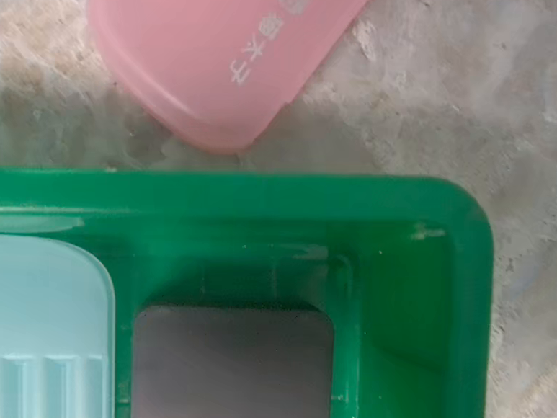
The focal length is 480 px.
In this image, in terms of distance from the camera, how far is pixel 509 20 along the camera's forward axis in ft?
0.720

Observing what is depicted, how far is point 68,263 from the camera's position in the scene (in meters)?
0.157

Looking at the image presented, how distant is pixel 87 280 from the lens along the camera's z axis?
0.158 m

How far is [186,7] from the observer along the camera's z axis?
18.3 centimetres

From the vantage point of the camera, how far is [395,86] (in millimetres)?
206

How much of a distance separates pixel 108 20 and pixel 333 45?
0.271ft

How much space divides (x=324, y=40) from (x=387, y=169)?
0.050 metres

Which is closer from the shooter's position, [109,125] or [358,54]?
[109,125]

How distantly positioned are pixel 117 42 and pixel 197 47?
28 mm

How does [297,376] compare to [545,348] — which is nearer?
[297,376]

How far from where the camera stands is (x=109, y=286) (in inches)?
6.33

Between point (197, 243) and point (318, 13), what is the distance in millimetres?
93

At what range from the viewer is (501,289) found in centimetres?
20.5

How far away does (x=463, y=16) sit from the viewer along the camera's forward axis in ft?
0.704

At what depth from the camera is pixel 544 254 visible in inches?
8.38

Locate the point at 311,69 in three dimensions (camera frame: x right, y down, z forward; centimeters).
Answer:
(1.1, -4.6, 19.5)

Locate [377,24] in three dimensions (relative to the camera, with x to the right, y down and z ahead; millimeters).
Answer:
(35, -63, 206)

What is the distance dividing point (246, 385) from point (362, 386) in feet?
0.151

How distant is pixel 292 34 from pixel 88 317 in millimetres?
121

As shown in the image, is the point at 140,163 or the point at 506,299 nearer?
the point at 140,163

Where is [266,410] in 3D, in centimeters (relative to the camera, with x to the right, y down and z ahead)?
(-0.4, 6.8, 16.7)
